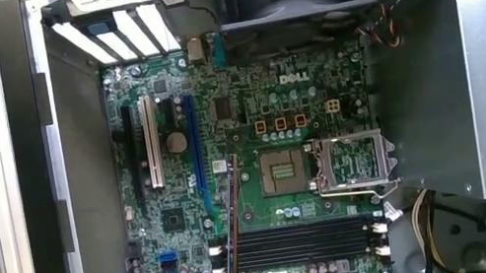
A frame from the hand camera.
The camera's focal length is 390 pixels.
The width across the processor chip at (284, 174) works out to 4.1 centimeters.
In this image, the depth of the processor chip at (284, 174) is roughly 36.6 centimeters.
